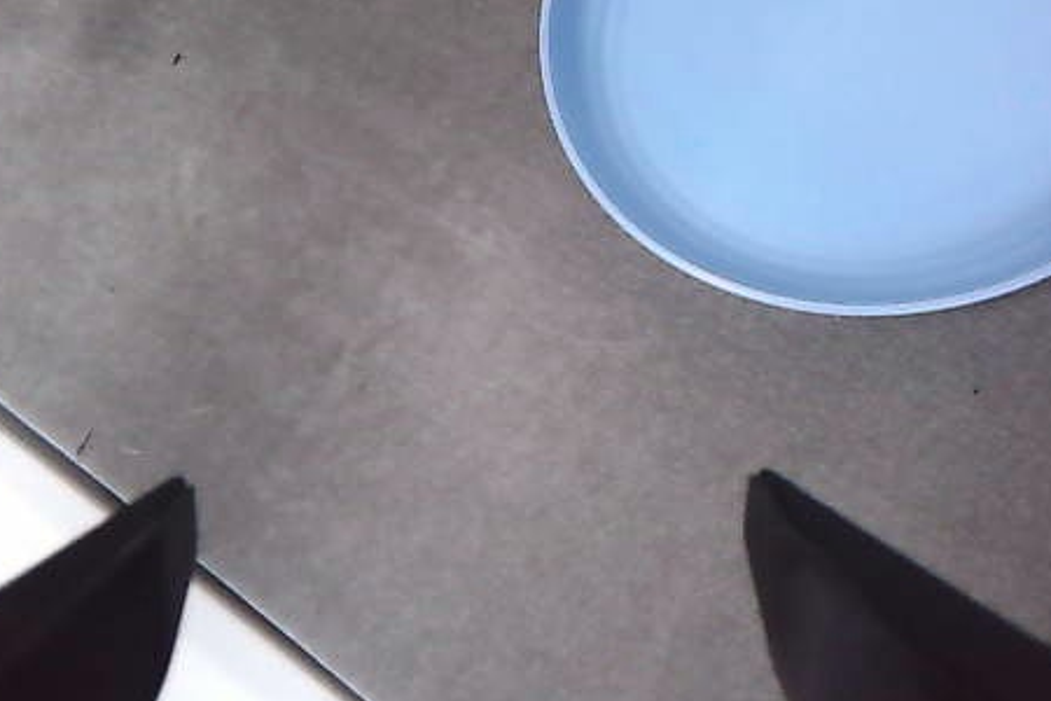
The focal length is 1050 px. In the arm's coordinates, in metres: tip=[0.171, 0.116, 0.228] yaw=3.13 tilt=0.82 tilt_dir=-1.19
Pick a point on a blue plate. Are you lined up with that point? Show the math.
Blue plate: pixel (867, 31)
Where the gripper would land if it went straight down: (743, 607)
Offset right in the picture ≈ 0.056 m
Offset up in the picture ≈ 0.174 m
Picture right, in the arm's axes = (cos(yaw), sin(yaw)) = (cos(3.13), sin(3.13)) = (-1.000, 0.012)
Picture up, in the arm's axes = (-sin(yaw), cos(yaw)) = (-0.012, -1.000)
Move = offset right × picture right + offset up × picture up = 0.056 × (-1.000, 0.012) + 0.174 × (-0.012, -1.000) = (-0.058, -0.173) m
New position = tip + move = (0.171, 0.116) + (-0.058, -0.173) = (0.113, -0.057) m
Distance to move = √((-0.058)² + (-0.173)²) = 0.182 m
Lined up (within 0.02 m)? 0.182 ≥ 0.02, so no
